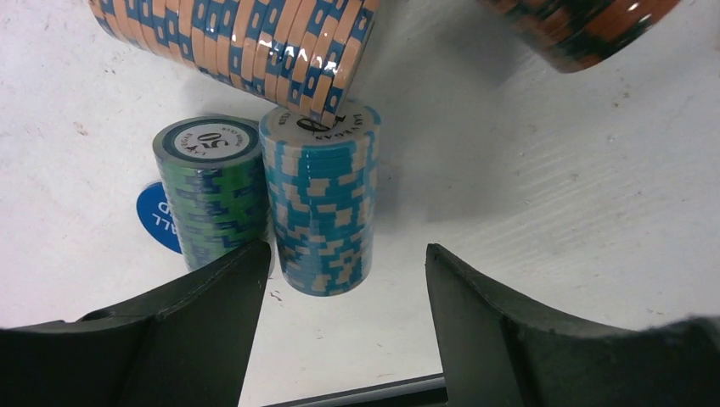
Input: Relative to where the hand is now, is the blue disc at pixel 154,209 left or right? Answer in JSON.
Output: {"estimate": "left"}
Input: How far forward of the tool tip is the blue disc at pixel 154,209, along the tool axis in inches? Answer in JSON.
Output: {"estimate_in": 1.4}
